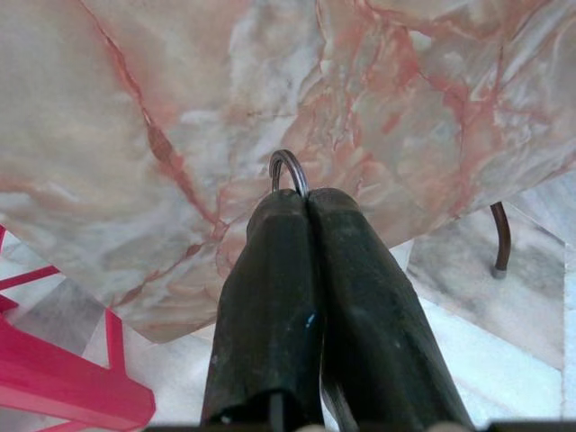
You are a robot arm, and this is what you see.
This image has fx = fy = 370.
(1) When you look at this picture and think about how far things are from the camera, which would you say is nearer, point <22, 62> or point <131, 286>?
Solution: point <22, 62>
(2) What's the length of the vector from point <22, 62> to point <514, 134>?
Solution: 497 millimeters
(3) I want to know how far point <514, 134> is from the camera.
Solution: 450 millimeters
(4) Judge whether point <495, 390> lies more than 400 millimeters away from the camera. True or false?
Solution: true
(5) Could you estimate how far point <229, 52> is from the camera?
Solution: 249 millimeters
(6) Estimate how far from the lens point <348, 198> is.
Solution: 88 millimeters
